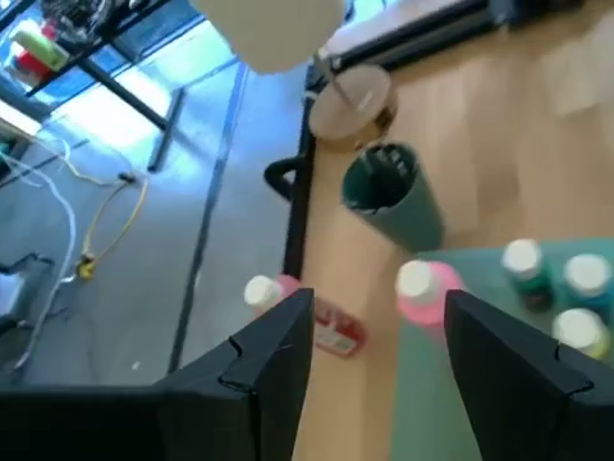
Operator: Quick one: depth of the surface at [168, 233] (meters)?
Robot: 2.425
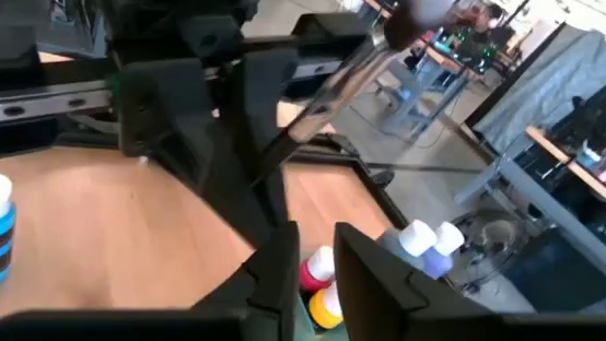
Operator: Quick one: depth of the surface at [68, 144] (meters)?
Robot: 0.392
